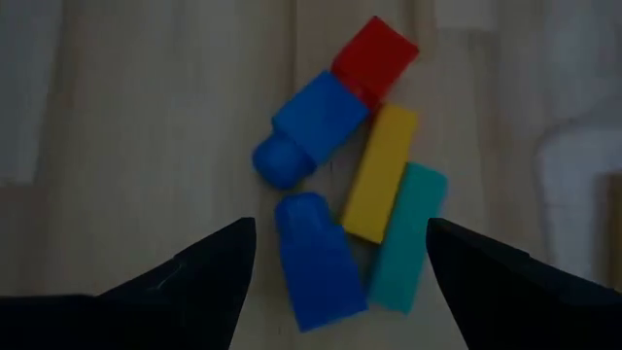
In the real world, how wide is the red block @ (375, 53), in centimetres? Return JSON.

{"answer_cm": 3.2}

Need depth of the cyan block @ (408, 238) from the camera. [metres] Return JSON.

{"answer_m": 0.162}

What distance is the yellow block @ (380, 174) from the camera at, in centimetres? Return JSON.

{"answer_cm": 16.6}

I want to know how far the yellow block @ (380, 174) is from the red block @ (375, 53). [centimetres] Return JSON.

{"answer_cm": 6.3}

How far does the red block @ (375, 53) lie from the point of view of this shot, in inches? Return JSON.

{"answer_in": 6.5}

